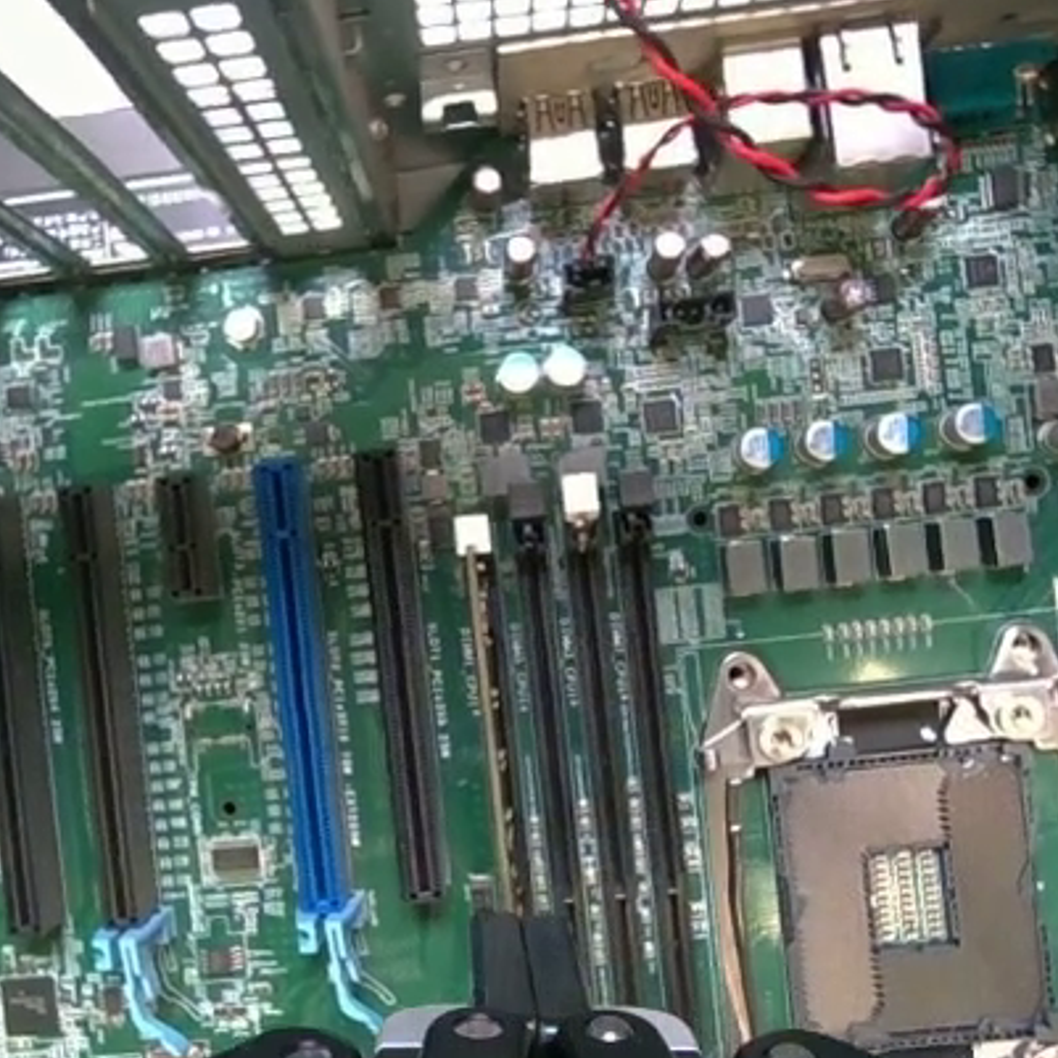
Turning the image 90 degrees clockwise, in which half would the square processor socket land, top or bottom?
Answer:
Bottom
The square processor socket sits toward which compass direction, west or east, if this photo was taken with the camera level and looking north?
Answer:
East
